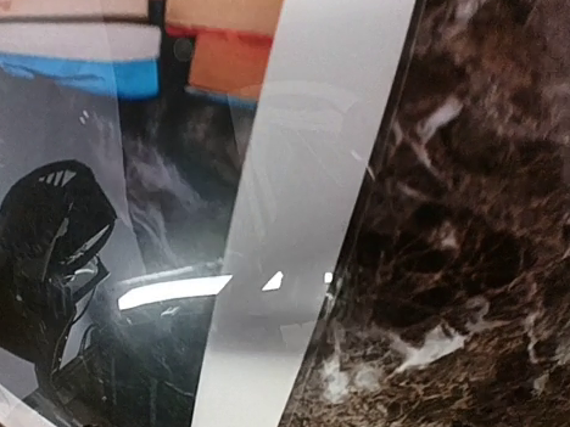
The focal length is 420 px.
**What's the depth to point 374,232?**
~91 mm

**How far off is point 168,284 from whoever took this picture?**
~112 mm

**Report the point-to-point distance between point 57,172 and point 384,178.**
~92 mm

